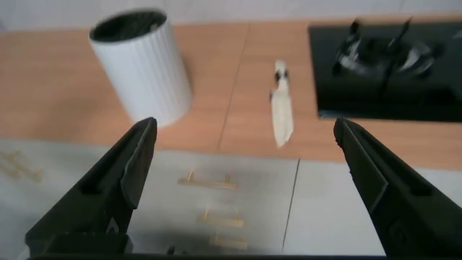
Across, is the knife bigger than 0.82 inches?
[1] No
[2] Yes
[2]
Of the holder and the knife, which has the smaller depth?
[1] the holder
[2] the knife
[1]
